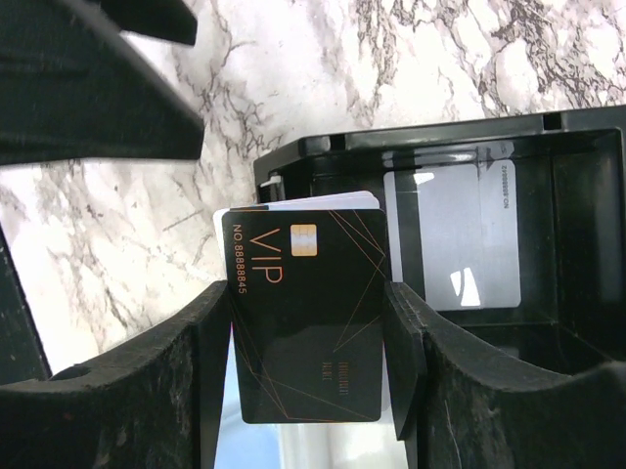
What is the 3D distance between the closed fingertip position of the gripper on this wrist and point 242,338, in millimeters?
30

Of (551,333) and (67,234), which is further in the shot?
(67,234)

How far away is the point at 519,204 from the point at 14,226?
34.8 cm

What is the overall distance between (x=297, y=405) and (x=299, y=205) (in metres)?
0.076

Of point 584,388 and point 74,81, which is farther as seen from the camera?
point 74,81

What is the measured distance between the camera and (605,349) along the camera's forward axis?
7.38 inches

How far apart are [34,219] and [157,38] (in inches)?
7.97

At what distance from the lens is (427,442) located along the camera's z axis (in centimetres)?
8.9

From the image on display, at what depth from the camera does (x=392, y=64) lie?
0.257 metres

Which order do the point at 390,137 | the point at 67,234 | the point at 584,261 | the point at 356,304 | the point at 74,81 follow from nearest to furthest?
the point at 74,81 → the point at 356,304 → the point at 390,137 → the point at 584,261 → the point at 67,234

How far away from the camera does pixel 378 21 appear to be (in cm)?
25.8

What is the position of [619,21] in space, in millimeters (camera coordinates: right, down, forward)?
(173, -121, 230)

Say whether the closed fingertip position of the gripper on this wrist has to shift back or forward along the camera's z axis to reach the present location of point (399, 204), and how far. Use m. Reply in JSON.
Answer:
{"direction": "forward", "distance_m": 0.110}

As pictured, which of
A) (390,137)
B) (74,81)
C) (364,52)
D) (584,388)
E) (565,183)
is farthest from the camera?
(364,52)

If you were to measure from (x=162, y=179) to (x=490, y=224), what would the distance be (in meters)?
0.214

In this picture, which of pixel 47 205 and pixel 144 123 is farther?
pixel 47 205

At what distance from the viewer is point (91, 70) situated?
0.101 m

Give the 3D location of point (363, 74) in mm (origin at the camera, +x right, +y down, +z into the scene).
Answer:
(31, -99, 261)

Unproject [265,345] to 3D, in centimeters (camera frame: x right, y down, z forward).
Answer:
(-1.7, 3.9, 15.0)

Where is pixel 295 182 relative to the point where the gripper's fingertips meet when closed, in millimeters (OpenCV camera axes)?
(-9, -49, 91)

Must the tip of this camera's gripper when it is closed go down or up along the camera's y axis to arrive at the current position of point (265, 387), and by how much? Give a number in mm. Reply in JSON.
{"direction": "down", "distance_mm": 37}

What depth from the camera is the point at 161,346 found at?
0.088 meters

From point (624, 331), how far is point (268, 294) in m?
0.150

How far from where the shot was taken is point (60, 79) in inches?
3.97

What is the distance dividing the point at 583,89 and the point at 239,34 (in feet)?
0.695

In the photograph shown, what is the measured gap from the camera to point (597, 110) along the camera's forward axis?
16.6 centimetres

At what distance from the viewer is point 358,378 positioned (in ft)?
0.503
